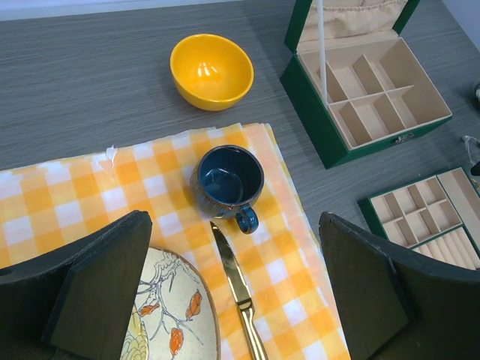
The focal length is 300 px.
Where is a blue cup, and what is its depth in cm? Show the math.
Pixel: (227, 176)
Endpoints: (216, 217), (249, 152)
Span in pixels = √((249 − 216)² + (217 − 152)²) = 73 px
Physical span ≈ 8.6 cm
Depth = focal length × physical span ÷ span in pixels = 300 × 8.6 ÷ 73 = 35.3 cm
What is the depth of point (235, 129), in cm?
42.2
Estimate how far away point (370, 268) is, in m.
0.094
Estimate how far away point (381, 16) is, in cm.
47.3
